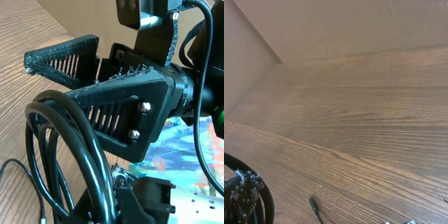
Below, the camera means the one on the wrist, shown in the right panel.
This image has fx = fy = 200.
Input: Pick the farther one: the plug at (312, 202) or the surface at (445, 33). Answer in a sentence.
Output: Between the plug at (312, 202) and the surface at (445, 33), the object deeper in the scene is the surface at (445, 33).
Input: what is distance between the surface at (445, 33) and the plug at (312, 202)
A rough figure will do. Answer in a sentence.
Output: Taking depth into account, the surface at (445, 33) and the plug at (312, 202) are 516 mm apart.
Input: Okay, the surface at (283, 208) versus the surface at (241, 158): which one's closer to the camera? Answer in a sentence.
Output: In the depth comparison of the surface at (283, 208) and the surface at (241, 158), the closer one is the surface at (283, 208).
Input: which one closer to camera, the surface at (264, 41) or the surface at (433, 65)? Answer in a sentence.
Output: Of the surface at (433, 65) and the surface at (264, 41), the one nearer the lens is the surface at (433, 65).
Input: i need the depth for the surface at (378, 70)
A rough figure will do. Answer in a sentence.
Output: The z-distance from the camera to the surface at (378, 70) is 600 mm.
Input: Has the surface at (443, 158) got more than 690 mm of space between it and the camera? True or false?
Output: False
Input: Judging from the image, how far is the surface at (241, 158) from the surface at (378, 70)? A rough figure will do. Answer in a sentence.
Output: The segment joining the surface at (241, 158) and the surface at (378, 70) has a length of 502 mm.
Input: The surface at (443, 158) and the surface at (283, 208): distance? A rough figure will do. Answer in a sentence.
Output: Measured in 3D, the distance from the surface at (443, 158) to the surface at (283, 208) is 339 mm.
